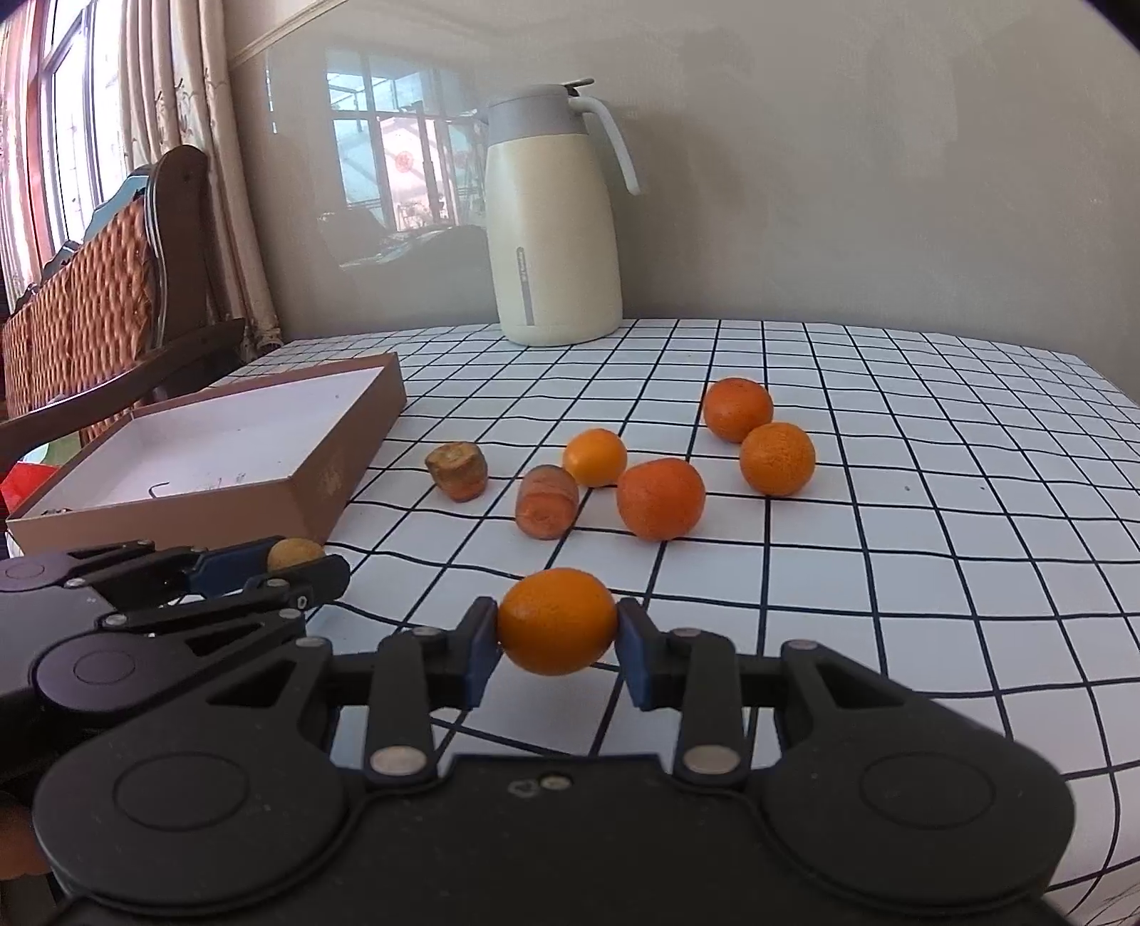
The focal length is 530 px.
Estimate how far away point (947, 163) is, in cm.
38.2
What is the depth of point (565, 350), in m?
0.508
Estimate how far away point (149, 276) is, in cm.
61.8
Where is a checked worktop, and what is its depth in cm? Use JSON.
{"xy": [891, 499], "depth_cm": 23.7}
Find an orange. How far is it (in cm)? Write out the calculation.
Position in the image: (558, 620)
Opposite edges: (551, 569), (563, 675)
Size in pixels = √((563 - 551)² + (675 - 569)²) = 107 px
Physical size ≈ 2.8 cm
Depth = focal length · physical size / size in pixels = 530 · 2.8 / 107 = 13.9 cm
